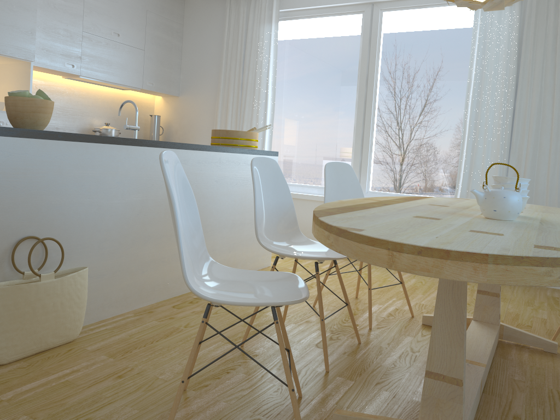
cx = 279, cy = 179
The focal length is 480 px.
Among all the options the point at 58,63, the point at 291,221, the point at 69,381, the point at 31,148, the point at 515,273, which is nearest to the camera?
the point at 515,273

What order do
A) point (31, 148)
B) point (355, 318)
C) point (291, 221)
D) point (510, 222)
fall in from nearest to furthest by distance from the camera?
point (510, 222) < point (31, 148) < point (291, 221) < point (355, 318)

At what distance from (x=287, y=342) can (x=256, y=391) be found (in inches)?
10.3

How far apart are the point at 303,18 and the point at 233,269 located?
3880 millimetres

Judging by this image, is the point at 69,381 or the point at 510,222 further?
the point at 69,381

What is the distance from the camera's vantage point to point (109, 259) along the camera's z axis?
252 centimetres

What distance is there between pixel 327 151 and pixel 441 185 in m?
1.18

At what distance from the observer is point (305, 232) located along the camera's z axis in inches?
197

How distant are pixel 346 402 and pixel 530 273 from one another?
104 centimetres

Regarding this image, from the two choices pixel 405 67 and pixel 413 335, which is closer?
pixel 413 335

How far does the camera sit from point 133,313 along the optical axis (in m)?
2.65

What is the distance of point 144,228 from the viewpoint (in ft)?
8.90

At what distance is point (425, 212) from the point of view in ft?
6.19

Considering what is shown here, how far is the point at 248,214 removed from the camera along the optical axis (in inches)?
144

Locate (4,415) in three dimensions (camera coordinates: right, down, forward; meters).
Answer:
(-0.90, 0.77, 1.58)

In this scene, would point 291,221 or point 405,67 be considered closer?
point 291,221

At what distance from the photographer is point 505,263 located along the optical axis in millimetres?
1042

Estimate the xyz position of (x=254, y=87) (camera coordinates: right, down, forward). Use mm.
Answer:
(-280, -993, 5211)

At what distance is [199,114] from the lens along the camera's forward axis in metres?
5.67

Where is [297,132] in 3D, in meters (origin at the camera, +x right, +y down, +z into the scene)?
(0.18, -0.50, 5.15)

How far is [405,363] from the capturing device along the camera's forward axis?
221 centimetres

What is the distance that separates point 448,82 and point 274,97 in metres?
1.76

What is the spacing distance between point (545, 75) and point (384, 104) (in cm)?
138
